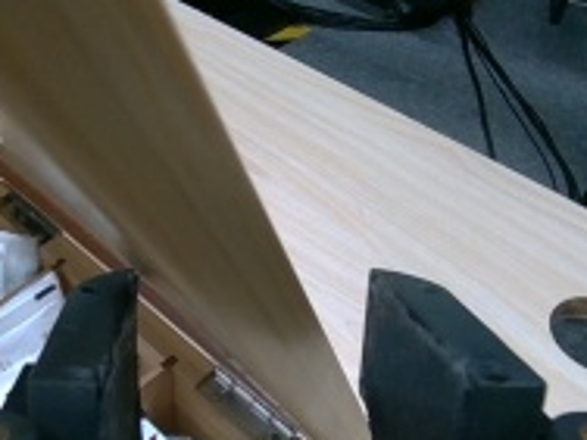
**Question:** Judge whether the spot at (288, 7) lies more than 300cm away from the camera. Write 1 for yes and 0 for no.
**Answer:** 0

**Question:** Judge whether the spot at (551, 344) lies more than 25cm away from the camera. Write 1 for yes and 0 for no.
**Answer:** 1

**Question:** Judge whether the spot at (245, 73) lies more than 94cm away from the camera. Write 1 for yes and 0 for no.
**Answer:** 0

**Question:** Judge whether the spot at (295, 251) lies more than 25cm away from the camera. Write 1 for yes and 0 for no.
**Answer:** 1

